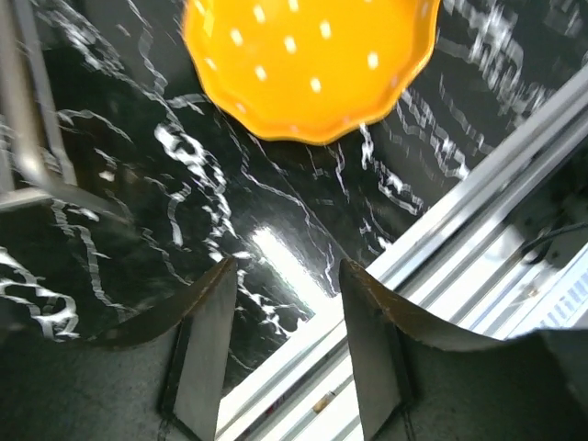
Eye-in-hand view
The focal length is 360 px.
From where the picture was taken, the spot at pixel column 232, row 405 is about 11 in away.
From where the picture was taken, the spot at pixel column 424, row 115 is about 13 in away.
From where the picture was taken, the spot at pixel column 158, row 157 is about 11 in away.
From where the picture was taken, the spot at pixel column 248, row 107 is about 11 in away.
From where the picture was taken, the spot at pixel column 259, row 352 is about 11 in away.
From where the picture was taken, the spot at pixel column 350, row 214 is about 12 in away.
